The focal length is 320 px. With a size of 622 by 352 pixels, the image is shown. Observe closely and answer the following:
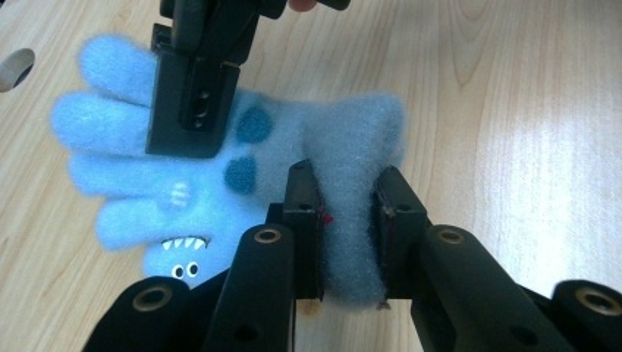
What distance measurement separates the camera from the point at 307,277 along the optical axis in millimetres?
75

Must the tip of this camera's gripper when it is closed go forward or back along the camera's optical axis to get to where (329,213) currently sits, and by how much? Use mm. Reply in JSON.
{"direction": "back", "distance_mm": 29}

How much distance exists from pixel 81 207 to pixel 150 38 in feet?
0.471

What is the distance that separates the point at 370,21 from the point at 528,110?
0.356ft

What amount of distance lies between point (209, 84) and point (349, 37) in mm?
135

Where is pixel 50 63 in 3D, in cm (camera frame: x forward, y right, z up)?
(28.7, -23.6, 10.2)

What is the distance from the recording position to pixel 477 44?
0.591 ft

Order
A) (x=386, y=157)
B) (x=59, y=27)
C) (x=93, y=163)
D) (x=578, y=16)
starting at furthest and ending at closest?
(x=59, y=27)
(x=578, y=16)
(x=93, y=163)
(x=386, y=157)

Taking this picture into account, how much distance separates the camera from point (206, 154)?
0.366 feet

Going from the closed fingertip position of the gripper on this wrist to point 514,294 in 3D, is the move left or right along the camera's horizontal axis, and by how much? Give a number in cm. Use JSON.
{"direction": "right", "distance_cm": 2.4}

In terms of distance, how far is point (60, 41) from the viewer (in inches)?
11.60

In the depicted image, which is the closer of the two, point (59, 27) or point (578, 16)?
point (578, 16)

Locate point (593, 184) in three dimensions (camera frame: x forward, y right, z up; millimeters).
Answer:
(141, 126, -3)

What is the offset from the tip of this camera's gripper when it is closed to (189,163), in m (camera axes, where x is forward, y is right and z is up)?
(0.007, -0.056, 0.012)

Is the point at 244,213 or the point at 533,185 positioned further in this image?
the point at 533,185

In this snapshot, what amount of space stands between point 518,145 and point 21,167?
34.2 centimetres

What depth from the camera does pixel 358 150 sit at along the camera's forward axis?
0.089 meters

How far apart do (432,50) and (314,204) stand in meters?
0.155

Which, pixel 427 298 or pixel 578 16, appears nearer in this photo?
pixel 427 298

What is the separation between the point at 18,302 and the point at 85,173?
15.4 centimetres

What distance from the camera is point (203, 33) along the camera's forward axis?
8.9cm

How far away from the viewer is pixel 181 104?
0.334 feet

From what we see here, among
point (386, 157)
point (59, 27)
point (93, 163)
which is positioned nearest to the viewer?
point (386, 157)

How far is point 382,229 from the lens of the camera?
78mm

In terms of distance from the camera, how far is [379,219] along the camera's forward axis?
3.18 inches

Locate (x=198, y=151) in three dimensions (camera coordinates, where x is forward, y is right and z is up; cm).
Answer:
(11.3, -4.0, 0.9)

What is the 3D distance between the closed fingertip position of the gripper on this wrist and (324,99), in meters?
0.097
